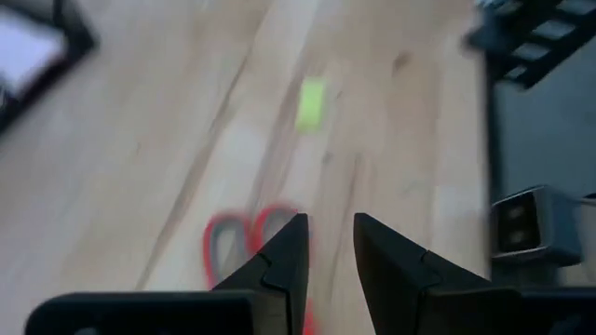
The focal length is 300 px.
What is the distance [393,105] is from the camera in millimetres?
277

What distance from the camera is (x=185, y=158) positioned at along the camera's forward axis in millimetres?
226

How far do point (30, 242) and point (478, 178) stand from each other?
1.082ft

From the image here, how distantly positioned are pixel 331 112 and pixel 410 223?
113 millimetres

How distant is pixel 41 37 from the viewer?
237mm

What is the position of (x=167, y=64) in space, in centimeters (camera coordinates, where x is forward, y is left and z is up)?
(26.2, 11.6, 9.3)

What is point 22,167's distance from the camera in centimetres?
20.6

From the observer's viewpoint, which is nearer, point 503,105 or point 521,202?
point 521,202

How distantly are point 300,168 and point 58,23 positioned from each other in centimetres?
22.7

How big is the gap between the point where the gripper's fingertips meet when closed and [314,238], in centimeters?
10.8

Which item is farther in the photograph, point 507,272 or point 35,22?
point 35,22

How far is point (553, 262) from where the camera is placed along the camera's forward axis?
7.41 inches

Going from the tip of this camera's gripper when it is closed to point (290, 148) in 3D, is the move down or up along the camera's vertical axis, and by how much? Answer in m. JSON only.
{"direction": "up", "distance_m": 0.037}

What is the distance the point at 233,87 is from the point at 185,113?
0.047 m

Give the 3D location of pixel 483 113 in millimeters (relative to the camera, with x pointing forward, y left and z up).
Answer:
(288, -177, 55)

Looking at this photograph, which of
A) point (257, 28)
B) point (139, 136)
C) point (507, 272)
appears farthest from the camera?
point (257, 28)

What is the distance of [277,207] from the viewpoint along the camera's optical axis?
21.9cm

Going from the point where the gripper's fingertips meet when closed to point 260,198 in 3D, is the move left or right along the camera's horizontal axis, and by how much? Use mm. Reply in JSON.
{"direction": "left", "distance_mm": 39}

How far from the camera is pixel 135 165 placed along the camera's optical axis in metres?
0.218

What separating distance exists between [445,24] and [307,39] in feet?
0.553

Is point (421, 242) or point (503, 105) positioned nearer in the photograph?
point (421, 242)

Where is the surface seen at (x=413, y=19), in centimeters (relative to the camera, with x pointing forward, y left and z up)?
(33.8, -12.7, 17.1)

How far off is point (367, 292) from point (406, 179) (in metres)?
0.171

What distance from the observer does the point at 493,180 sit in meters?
0.257

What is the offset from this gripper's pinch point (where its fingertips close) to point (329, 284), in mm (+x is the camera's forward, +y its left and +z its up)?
(91, -9, -57)

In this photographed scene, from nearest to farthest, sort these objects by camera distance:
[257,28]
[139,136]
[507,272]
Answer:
[507,272]
[139,136]
[257,28]

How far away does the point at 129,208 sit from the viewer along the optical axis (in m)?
0.204
